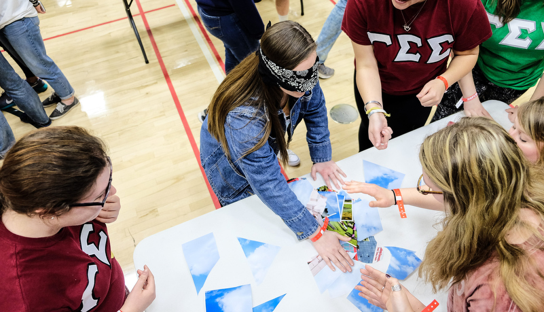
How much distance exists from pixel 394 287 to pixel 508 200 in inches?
17.8

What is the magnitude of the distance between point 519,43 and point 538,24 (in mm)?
99

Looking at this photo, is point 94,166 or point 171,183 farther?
point 171,183

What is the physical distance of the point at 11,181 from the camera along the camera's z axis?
0.82 meters

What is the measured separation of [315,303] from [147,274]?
2.05 feet

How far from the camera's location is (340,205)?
56.1 inches

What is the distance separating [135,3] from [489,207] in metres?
4.90

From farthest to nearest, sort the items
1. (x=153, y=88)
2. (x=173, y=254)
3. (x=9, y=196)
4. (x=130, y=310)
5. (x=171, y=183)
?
(x=153, y=88) → (x=171, y=183) → (x=173, y=254) → (x=130, y=310) → (x=9, y=196)

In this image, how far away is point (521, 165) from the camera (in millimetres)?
855

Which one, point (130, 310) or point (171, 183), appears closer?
point (130, 310)

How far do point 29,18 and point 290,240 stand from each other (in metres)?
2.81

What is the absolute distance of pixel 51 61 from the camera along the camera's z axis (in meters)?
2.87

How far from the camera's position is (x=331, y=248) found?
1.26m

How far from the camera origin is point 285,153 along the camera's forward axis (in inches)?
55.6

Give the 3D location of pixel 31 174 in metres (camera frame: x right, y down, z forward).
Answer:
(-0.62, 0.05, 0.81)

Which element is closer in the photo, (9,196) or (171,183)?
(9,196)

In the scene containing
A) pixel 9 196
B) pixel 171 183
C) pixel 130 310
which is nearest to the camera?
pixel 9 196

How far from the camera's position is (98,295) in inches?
41.9

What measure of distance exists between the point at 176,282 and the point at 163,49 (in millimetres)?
3222

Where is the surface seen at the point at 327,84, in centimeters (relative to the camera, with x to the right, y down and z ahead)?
(58, -75, 330)

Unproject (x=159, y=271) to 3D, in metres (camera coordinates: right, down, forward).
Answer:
(-0.44, 0.46, 1.25)

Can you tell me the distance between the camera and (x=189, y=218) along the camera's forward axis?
7.89 ft

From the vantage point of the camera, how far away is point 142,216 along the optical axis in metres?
2.43
